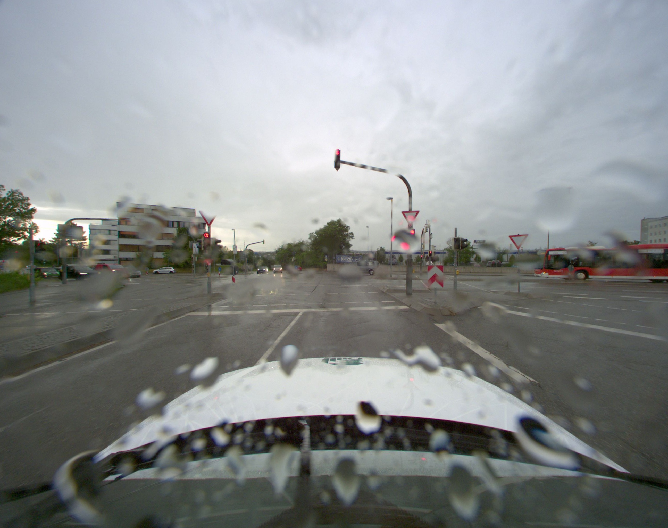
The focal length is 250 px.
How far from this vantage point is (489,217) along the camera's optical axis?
42.8ft

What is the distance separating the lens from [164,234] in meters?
64.2

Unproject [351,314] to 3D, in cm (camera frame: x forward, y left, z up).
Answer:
(739, -39, -151)

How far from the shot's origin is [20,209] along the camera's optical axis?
33.8 metres

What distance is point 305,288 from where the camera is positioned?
15.5 meters

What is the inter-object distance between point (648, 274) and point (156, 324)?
110 ft

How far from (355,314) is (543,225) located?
10.8m

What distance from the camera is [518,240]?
41.1 ft

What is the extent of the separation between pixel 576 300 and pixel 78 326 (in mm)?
17509

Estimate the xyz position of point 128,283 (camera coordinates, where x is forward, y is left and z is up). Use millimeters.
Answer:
(23345, 19617, -1920)

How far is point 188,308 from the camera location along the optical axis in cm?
838

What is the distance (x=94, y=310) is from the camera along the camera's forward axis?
361 inches

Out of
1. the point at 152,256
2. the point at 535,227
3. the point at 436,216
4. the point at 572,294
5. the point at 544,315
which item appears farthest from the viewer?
the point at 152,256

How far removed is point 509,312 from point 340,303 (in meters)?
5.49

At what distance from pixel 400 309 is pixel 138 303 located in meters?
11.0

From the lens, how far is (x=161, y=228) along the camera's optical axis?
63.8m

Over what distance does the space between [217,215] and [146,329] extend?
6.90 metres

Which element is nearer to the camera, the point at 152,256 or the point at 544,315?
the point at 544,315

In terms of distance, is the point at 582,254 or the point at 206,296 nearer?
the point at 206,296

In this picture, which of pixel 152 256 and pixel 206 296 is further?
pixel 152 256

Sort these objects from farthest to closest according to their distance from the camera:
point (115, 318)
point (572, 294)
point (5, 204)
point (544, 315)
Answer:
point (5, 204) → point (572, 294) → point (544, 315) → point (115, 318)

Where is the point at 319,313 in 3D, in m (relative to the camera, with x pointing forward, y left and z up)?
(7.52, 0.56, -1.52)

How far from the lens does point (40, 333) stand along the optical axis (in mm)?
5941
